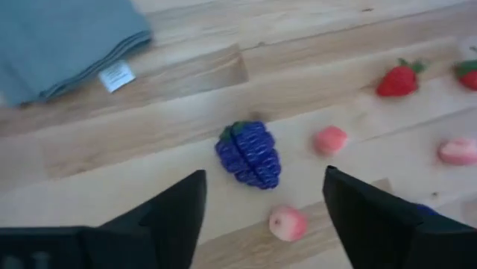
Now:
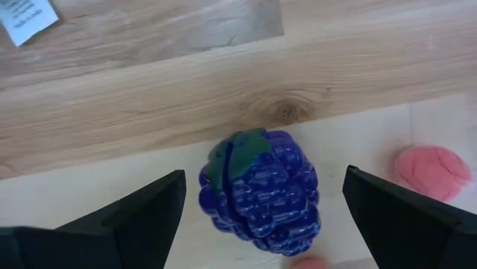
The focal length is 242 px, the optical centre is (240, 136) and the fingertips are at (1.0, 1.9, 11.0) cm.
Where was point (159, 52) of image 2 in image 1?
[186, 92]
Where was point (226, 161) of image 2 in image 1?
[231, 133]
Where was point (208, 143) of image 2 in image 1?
[214, 138]
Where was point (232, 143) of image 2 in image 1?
[232, 127]
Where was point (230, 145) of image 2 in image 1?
[231, 128]
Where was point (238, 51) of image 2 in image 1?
[227, 89]
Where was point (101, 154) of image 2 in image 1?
[150, 150]
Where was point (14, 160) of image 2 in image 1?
[95, 158]
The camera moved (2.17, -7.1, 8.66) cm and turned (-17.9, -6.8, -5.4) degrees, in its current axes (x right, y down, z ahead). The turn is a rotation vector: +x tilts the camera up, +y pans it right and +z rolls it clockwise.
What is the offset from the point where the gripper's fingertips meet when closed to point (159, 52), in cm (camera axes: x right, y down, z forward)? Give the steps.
Match in image 1: (186, 92)
Lens distortion: small
With the camera's turn undone = (186, 92) rotated by (17.9, 6.8, 5.4) degrees = (220, 4)
Shift in x = 220 - 159 = 61 px
Pixels from centre = 220 - 240 = -20 px
Depth = (focal length * move right - pixels from centre * move ahead) / shift = (242 * 2.17 - (-20) * 8.66) / 61 = (525.14 - (-173.2)) / 61 = 698.34 / 61 = 11.4 cm
Right of the camera = (x - centre x) * depth / focal length = (159 - 240) * 11.4 / 242 = -3.8 cm
Down from the camera = (y - centre y) * depth / focal length = (52 - 136) * 11.4 / 242 = -4.0 cm
From the fingertips = (right, down, depth) - fingertips = (-3.8, -4.0, 11.4) - (1.0, 1.9, 11.0) = (-4.8, -5.9, 0.4) cm
Between the fingers? no
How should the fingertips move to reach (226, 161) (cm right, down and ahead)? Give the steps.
Match in image 1: (231, 133)
Lens distortion: small
With the camera's turn undone = (231, 133) rotated by (17.9, 6.8, 5.4) degrees = (264, 55)
Shift in y = 55 - 161 = -106 px
Pixels from centre = 55 - 136 = -81 px
Depth = (focal length * move down - pixels from centre * move ahead) / shift = (242 * (-7.1) - (-81) * 8.66) / (-106) = (-1718.2 - (-701.46)) / (-106) = -1016.74 / (-106) = 9.6 cm
Right of the camera = (x - centre x) * depth / focal length = (226 - 240) * 9.6 / 242 = -0.6 cm
Down from the camera = (y - centre y) * depth / focal length = (161 - 136) * 9.6 / 242 = 1.0 cm
From the fingertips = (right, down, depth) - fingertips = (-0.6, 1.0, 9.6) - (1.0, 1.9, 11.0) = (-1.6, -0.9, -1.4) cm
Between the fingers? maybe
